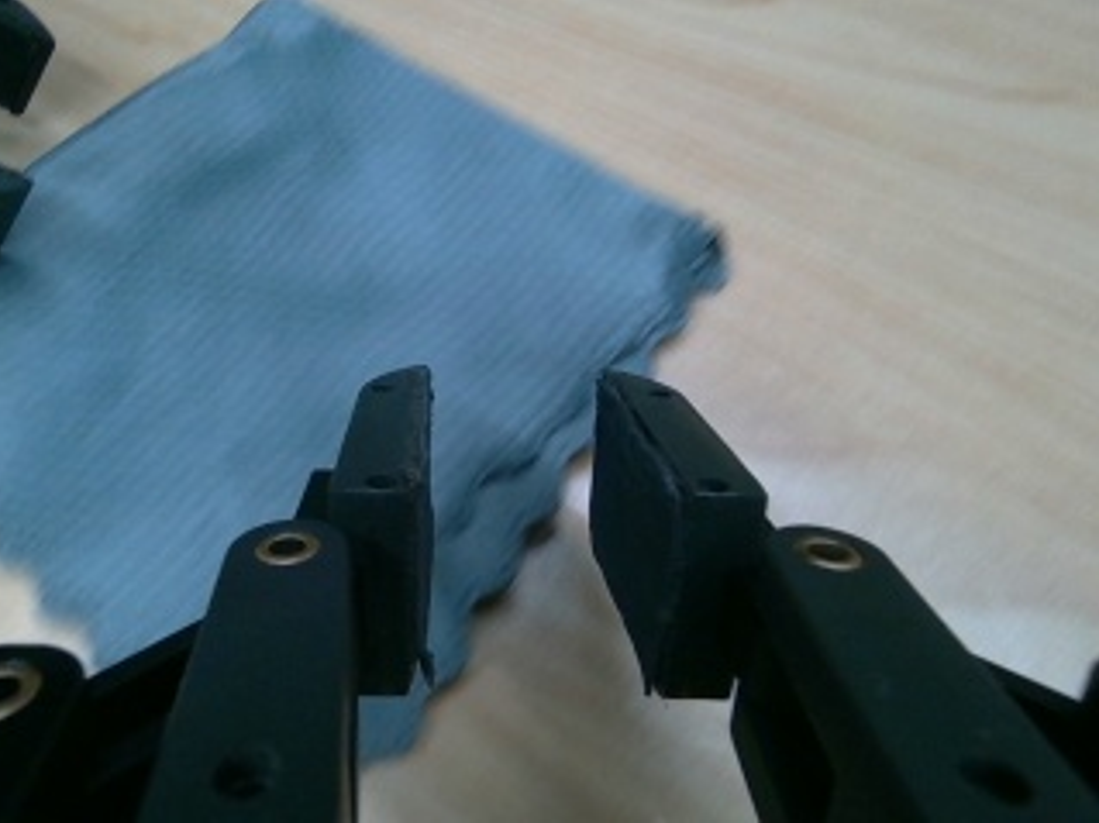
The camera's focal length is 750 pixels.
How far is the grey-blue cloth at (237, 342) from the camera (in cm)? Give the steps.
Actual size ~ 13.1 cm
Edge pixels: (56, 614), (418, 73)
Size in the image = sqrt((418 - 56)**2 + (614 - 73)**2) = 651 px
Distance from the camera = focal length * actual size / size in the image = 750 * 13.1 / 651 = 15.1 cm
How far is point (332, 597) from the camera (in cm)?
6.5
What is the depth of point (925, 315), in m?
0.13
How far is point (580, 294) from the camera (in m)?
0.14
